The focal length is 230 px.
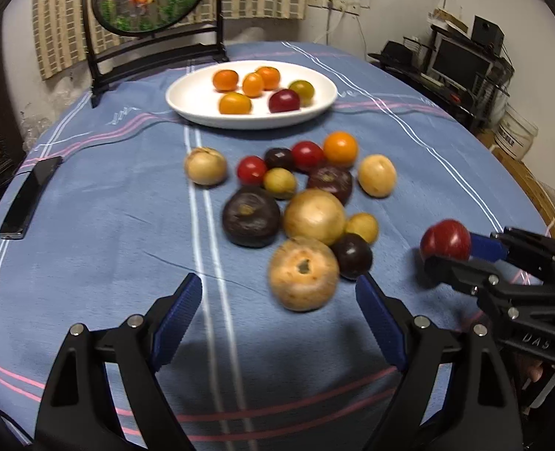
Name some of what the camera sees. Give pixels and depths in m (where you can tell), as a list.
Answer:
- white plate (200, 106): 0.285 m
- tan fruit (303, 278): 0.126 m
- phone (29, 197)

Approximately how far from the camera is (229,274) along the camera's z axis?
0.15m

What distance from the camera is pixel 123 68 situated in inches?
14.35

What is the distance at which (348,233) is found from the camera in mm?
151

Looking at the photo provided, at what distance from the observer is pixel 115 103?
12.89 inches

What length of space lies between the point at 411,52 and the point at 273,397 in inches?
60.19

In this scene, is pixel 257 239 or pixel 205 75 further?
pixel 205 75

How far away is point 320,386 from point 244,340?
5.4 centimetres

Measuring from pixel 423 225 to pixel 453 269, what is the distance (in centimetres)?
9.1

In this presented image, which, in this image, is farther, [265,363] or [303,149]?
[303,149]

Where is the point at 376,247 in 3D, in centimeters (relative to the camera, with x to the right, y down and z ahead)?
(7.8, 1.8, 16.8)

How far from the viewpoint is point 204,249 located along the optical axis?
16.2cm

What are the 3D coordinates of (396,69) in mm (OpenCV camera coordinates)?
(675, -871, 930)

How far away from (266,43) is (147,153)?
0.61 m

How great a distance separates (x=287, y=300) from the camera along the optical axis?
0.12 m

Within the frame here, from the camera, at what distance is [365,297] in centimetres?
10.1

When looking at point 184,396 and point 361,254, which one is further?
point 361,254

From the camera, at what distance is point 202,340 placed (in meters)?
0.12
